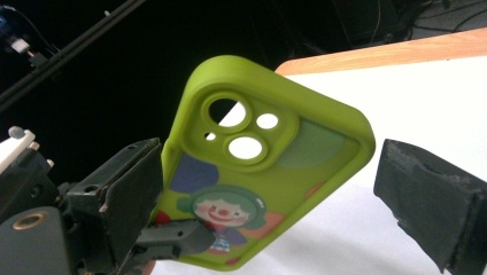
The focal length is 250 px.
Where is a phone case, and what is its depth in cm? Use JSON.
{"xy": [256, 164], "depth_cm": 10.5}
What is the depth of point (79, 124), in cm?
95.9
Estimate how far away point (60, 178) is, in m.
0.944
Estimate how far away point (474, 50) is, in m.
0.339
